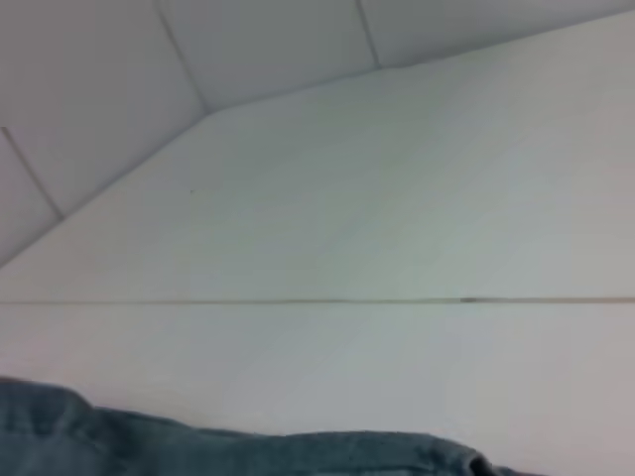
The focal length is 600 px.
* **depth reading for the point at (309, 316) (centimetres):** 44.7
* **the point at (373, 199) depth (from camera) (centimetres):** 57.6
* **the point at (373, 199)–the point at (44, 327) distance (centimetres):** 37.3
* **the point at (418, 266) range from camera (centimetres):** 44.6
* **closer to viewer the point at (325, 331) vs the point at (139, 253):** point at (325, 331)
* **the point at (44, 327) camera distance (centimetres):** 64.1
